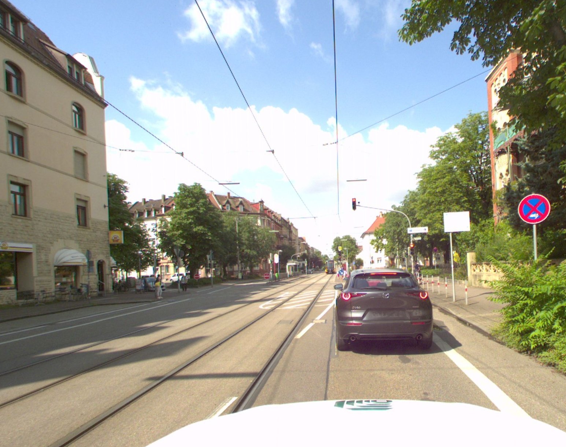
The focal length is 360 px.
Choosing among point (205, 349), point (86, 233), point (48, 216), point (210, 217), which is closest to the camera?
point (205, 349)

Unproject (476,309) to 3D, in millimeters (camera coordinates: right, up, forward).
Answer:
(6363, -2751, 10417)

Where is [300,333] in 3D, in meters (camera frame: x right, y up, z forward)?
(0.45, -2.54, 8.21)

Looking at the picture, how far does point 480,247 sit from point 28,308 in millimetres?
24547

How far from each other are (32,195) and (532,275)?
27.8 meters

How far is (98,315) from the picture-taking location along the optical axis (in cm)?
1845

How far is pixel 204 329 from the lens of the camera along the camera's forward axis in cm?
993

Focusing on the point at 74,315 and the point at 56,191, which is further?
the point at 56,191

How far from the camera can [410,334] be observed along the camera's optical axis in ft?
18.3

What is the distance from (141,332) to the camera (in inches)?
410

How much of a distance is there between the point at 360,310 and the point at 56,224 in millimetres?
26424

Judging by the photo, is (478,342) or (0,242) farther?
(0,242)

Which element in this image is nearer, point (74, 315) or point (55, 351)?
point (55, 351)

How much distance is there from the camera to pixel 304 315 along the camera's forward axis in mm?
11589

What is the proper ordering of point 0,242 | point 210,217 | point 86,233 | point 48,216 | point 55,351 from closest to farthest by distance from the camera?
point 55,351
point 0,242
point 48,216
point 86,233
point 210,217

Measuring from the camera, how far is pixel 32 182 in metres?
25.8

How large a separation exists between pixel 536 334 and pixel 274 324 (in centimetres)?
661

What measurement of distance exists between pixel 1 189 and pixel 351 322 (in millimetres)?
24256

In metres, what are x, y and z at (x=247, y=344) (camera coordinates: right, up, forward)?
(-0.68, -2.50, 7.52)

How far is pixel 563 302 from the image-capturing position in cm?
451

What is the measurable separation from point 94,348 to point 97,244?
24.3 meters

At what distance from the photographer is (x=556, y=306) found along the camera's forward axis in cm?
465

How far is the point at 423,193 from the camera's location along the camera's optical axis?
35.6m
